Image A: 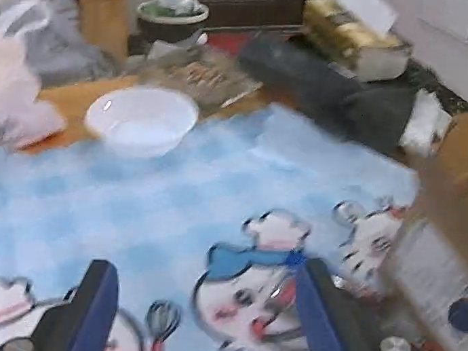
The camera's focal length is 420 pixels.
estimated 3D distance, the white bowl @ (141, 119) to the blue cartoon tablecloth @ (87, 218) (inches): 7.2
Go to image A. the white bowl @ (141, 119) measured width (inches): 5.5
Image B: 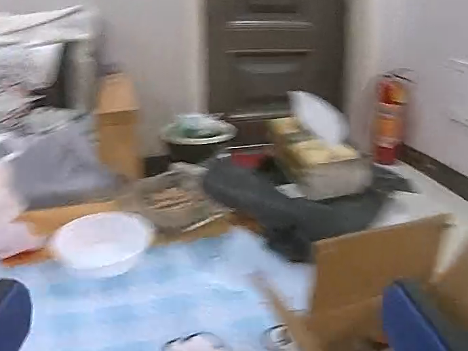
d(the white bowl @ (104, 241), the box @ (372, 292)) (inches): 16.0
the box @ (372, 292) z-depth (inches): 12.2
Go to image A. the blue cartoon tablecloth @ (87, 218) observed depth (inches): 16.8
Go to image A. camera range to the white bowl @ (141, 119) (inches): 22.1
